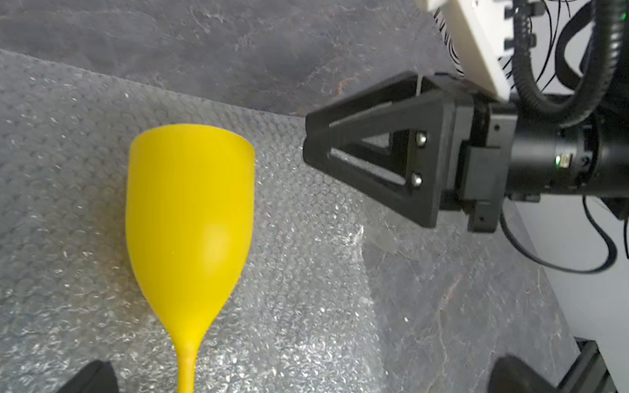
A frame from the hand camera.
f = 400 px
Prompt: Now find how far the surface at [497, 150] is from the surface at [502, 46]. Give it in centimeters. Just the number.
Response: 5.0

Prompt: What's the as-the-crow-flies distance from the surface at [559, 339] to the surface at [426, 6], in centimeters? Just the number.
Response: 57.6

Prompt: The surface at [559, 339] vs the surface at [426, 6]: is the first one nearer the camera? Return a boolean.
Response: false

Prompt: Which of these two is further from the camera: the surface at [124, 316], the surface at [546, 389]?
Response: surface at [124, 316]

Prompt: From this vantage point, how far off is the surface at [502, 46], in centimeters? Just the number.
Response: 19.9

